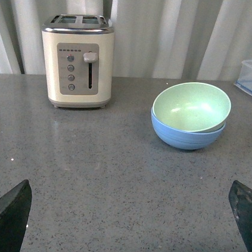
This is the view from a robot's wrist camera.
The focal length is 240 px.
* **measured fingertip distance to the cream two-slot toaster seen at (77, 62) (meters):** 0.430
